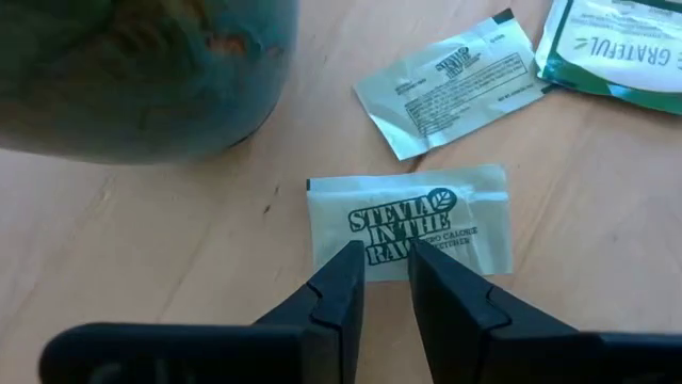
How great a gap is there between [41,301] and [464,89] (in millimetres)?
161

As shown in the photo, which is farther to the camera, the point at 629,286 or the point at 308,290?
the point at 629,286

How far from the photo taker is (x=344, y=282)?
74 mm

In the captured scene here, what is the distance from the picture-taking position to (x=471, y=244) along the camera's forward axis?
107mm

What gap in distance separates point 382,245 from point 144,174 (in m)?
0.09

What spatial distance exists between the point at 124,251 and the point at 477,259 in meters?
0.12

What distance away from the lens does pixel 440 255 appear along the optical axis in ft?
0.29

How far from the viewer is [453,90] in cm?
11.8

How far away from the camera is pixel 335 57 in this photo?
0.13 m

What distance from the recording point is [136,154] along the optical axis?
0.09 meters

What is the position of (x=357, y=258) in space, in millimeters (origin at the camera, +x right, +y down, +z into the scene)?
(4, 16, 90)

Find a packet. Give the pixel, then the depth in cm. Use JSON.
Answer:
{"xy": [410, 218], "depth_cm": 10.9}

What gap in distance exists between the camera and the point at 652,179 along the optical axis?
0.351ft

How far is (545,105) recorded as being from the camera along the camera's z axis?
0.12 meters

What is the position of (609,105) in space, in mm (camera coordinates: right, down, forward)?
(89, -30, 114)

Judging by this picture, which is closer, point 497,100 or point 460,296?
point 460,296

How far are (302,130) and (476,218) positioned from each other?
6.5cm
